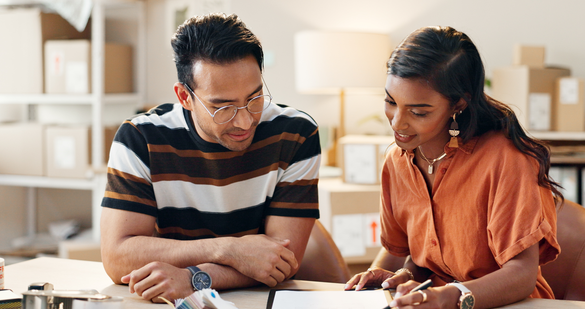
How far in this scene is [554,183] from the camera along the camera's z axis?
1146 mm

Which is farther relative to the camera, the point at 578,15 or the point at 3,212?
the point at 3,212

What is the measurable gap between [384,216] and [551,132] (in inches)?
65.6

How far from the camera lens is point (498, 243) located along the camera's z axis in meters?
1.10

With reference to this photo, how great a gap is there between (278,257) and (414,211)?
0.36m

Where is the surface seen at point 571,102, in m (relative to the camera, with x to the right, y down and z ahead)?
(1.36, -0.25, 2.57)

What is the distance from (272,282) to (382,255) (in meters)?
0.39

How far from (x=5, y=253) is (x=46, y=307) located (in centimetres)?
280

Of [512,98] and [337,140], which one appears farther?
[337,140]

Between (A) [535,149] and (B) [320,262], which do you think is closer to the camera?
(A) [535,149]

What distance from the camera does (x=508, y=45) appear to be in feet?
9.52

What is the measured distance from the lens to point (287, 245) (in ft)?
4.04

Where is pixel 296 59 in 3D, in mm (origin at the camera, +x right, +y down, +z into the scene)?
(24, -528, 2964)

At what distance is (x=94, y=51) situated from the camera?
10.3 ft

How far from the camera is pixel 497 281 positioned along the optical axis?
3.35ft

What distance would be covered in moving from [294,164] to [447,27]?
500 mm

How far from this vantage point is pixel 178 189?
134 cm

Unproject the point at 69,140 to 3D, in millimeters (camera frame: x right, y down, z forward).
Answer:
(-1303, -80, 3129)

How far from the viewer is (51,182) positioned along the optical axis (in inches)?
126

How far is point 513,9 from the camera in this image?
2884 mm

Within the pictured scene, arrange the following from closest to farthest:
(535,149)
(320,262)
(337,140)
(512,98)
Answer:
(535,149)
(320,262)
(512,98)
(337,140)

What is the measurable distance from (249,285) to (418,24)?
2337 mm

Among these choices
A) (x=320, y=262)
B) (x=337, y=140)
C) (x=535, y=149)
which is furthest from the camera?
(x=337, y=140)
